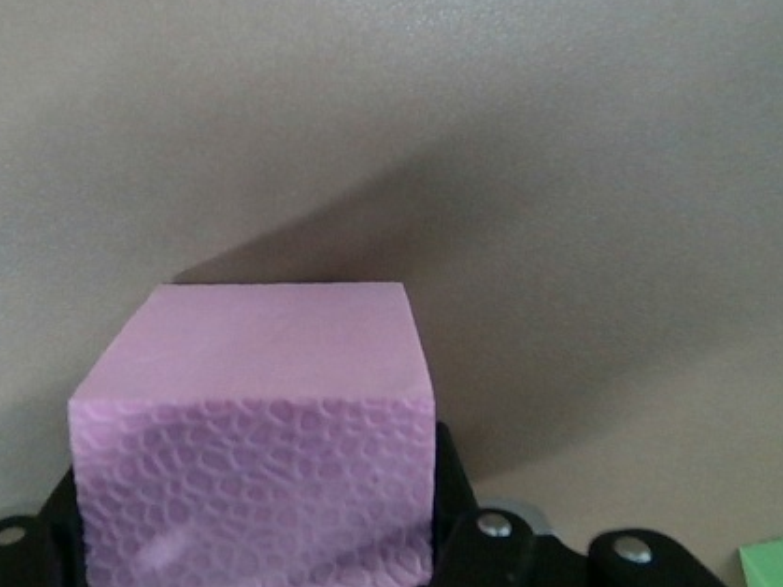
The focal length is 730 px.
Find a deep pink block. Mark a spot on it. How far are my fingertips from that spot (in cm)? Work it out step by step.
Where the fingertips would meet: pixel (272, 451), depth ≈ 16.4 cm
Deep pink block: pixel (255, 419), depth ≈ 11.6 cm
Ahead = object depth − fingertip depth = 11.6 − 16.4 = -4.8 cm
Right of the fingertips ≈ 0.0 cm
Down from the fingertips ≈ -2.2 cm
Distance = √(ahead² + right² + down²) = √((-4.8)² + 0.0² + (-2.2)²) = 5.3 cm
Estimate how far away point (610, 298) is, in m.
0.17
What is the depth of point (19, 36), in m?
0.17
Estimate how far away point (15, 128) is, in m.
0.17
